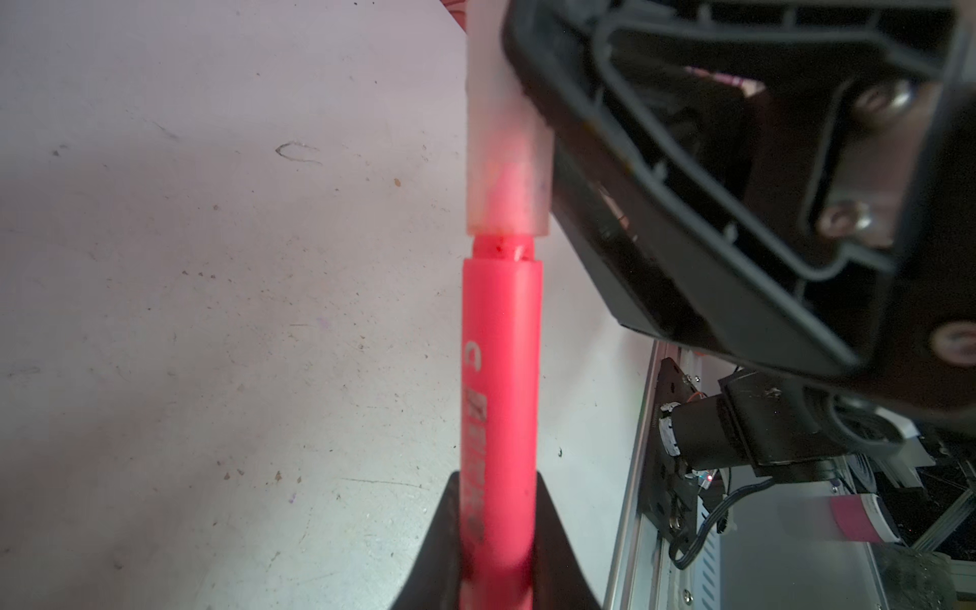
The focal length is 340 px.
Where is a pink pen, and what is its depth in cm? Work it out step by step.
Position in the image: (510, 420)
Edges: (463, 304), (541, 305)
Apparent span = √((541 - 463)² + (305 - 304)²) = 78 px
True span ≈ 1.4 cm
Distance from the camera = focal length × true span / apparent span = 340 × 1.4 / 78 = 6.1 cm
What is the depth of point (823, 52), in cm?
5.6
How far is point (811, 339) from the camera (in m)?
0.058
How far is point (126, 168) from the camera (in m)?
0.181
